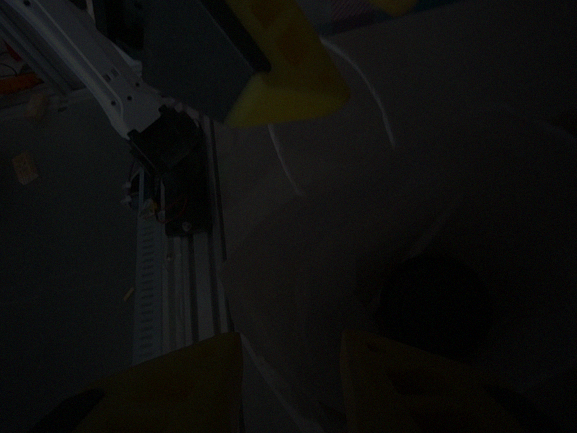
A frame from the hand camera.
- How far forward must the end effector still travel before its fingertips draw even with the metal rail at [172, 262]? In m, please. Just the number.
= 0.360
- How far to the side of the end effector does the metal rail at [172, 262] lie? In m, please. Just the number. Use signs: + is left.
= +0.164
